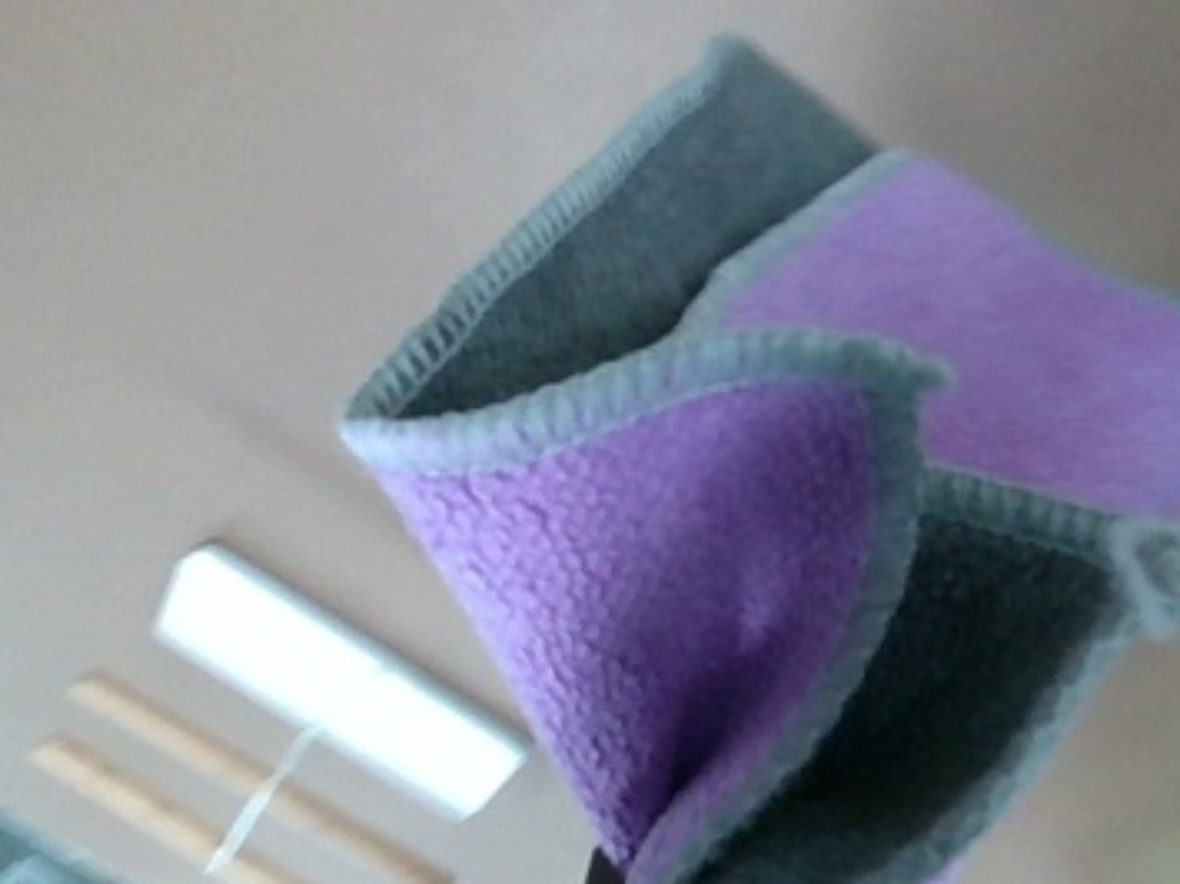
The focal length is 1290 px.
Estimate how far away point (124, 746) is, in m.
0.916
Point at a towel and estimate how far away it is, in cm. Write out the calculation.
Location: (799, 476)
Endpoints: (403, 343), (985, 829)
Span in the image = √((985 - 403)² + (829 - 343)²) = 758 px
Physical span ≈ 7.7 cm
Depth = focal length · physical span / span in the image = 1290 · 7.7 / 758 = 13.1 cm
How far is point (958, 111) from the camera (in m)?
0.471
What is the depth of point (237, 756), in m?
0.934
